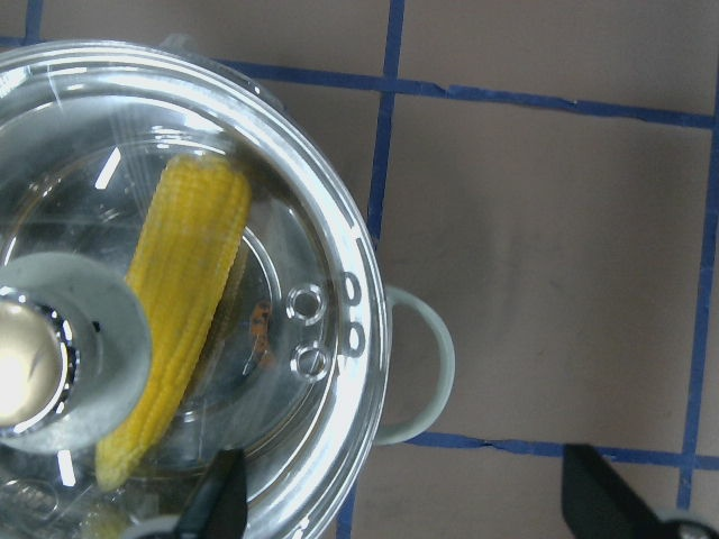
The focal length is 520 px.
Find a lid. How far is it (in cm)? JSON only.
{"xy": [98, 115], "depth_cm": 25.0}
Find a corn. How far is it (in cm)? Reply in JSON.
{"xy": [191, 236], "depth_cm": 25.7}
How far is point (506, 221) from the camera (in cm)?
35.8
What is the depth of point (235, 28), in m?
0.349
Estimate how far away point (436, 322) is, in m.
0.238
